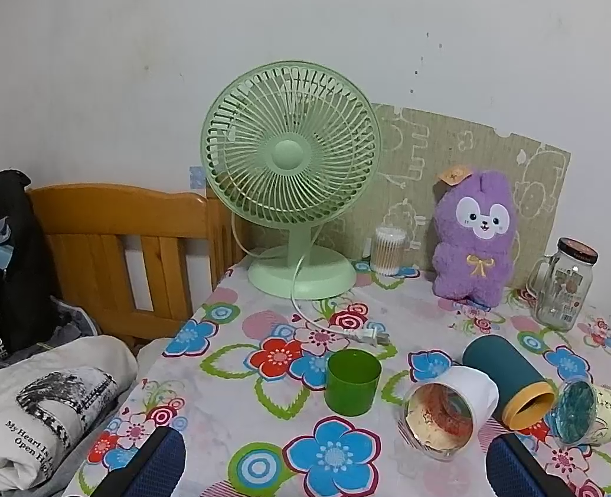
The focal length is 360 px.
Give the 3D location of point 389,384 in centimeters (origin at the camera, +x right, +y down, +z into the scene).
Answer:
(8.9, 14.3, 35.9)

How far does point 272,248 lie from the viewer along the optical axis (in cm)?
63.0

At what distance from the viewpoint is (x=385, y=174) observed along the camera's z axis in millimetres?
600

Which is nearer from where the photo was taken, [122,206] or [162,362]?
[162,362]

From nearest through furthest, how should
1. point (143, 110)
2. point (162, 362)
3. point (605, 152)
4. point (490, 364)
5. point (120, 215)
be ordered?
point (490, 364), point (162, 362), point (605, 152), point (143, 110), point (120, 215)

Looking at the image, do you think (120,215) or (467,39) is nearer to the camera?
(467,39)

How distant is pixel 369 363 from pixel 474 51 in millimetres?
519

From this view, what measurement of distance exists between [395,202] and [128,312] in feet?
2.087

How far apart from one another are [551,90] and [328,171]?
436 mm

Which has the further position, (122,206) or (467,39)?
(122,206)

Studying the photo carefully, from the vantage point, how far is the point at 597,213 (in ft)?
1.715

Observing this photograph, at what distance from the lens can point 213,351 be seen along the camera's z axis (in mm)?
396

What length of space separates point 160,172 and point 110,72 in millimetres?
260

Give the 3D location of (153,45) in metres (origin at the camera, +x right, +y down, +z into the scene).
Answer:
(-0.291, -0.406, 0.580)

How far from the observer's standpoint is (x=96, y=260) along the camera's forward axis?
0.742 m

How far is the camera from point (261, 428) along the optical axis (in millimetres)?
297

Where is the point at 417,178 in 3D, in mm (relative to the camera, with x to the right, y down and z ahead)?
(185, -123, 590)

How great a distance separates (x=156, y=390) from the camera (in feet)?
1.090

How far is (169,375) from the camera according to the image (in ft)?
1.162

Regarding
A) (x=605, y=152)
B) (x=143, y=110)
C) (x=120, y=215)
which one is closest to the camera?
(x=605, y=152)

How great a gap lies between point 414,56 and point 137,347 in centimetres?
85.6

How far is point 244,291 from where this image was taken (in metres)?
0.531

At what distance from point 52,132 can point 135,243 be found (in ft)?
1.208
